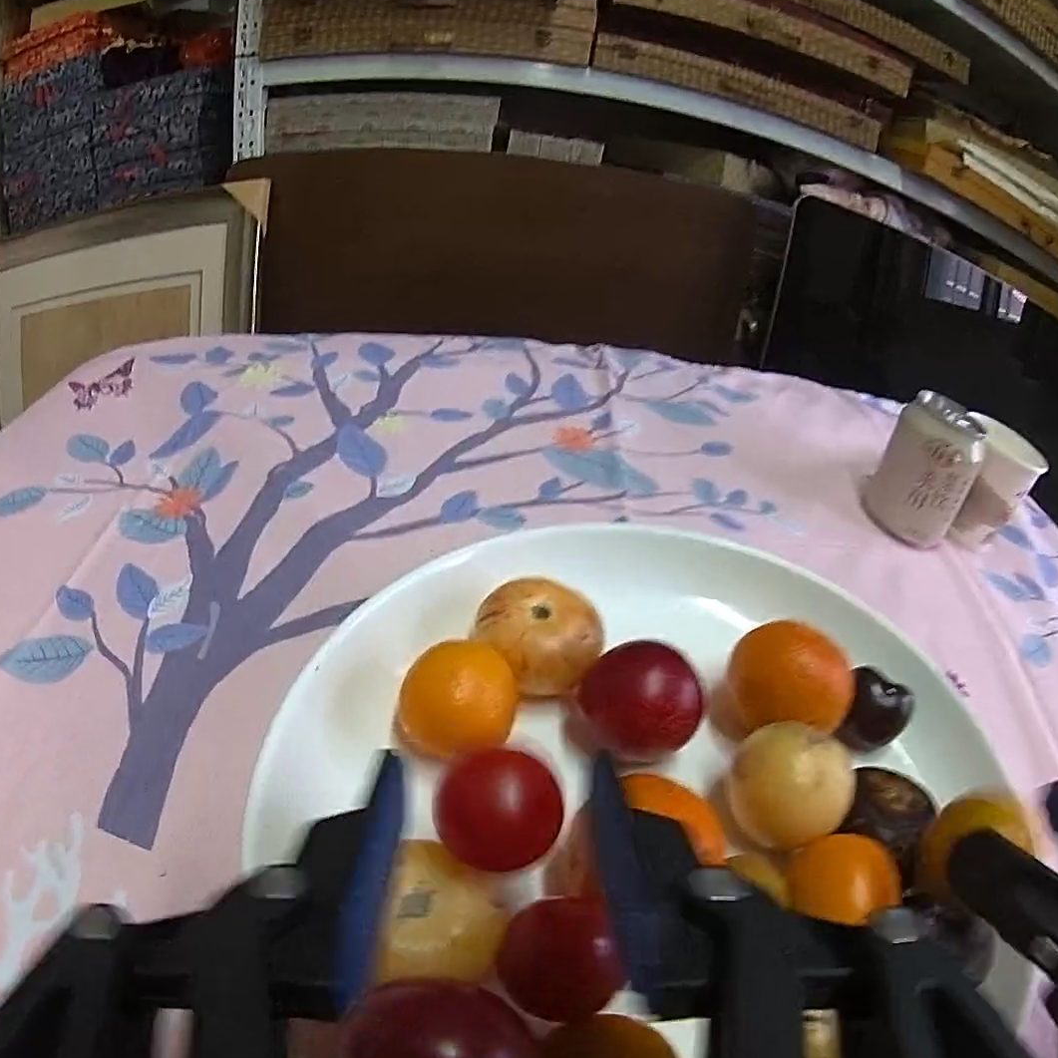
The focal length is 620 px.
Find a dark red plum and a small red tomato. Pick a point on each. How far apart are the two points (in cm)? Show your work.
Dark red plum: pixel (641, 700), depth ≈ 17.8 cm
Small red tomato: pixel (502, 810), depth ≈ 13.2 cm
Difference across the image ≈ 4.6 cm
Depth difference = 17.8 − 13.2 = 4.6 cm
Straight-line distance = √(difference across the image² + depth difference²) = √(4.6² + 4.6²) = 6.5 cm
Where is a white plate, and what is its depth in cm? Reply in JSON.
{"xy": [345, 680], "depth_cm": 18.4}
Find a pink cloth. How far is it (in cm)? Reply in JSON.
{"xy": [6, 580], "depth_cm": 22.5}
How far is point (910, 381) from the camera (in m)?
0.881
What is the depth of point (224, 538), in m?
0.263
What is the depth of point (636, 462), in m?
0.344
